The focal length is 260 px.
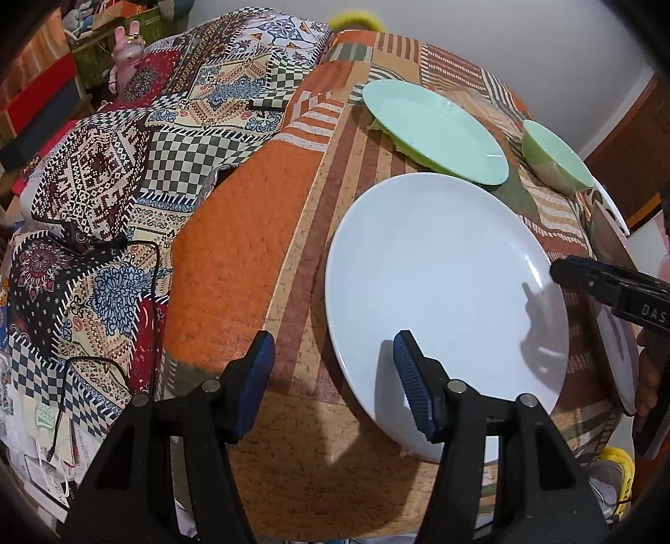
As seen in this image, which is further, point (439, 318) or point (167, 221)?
point (167, 221)

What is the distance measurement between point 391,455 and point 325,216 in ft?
0.48

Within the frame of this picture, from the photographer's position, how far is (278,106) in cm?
31.6

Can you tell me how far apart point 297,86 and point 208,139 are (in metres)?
0.17

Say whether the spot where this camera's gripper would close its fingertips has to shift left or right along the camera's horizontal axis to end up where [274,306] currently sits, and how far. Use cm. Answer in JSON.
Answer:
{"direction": "left", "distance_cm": 3.2}

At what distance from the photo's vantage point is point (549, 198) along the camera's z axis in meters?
0.23

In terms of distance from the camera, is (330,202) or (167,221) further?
(167,221)

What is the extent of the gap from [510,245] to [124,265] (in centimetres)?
42.5

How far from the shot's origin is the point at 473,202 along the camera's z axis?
17.5cm

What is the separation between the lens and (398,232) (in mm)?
150

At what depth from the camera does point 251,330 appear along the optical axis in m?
0.12

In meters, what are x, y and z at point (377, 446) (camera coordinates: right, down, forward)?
(0.020, 0.084, 0.101)

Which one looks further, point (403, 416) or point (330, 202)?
point (330, 202)

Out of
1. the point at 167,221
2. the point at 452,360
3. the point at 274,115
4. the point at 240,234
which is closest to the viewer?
the point at 452,360

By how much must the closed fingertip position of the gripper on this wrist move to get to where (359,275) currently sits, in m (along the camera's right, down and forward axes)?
(0.012, -0.032, 0.001)

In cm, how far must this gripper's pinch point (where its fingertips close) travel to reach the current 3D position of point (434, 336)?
5.5

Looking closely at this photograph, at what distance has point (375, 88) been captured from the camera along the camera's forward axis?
232 mm

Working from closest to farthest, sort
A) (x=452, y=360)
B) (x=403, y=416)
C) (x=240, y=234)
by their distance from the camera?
(x=403, y=416)
(x=452, y=360)
(x=240, y=234)

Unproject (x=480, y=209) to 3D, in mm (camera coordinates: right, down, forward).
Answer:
(114, -49, 176)

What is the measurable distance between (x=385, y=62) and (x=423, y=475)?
640mm

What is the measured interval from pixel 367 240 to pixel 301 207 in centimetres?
5.6

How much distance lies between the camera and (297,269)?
0.14 meters

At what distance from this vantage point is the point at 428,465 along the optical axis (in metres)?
0.10

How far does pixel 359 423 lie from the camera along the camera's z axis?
0.11 meters

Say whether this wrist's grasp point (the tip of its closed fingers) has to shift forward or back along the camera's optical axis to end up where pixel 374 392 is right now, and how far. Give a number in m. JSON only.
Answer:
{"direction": "back", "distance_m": 0.027}

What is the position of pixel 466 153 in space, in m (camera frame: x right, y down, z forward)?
(0.144, -0.130, 0.237)

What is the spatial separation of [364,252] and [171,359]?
11.9 centimetres
